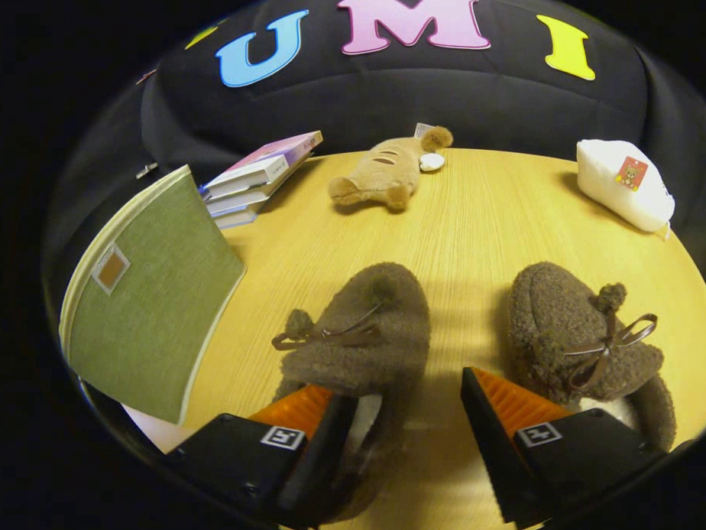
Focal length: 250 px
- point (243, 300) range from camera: 295 mm
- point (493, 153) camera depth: 455 mm
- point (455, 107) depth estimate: 462 mm
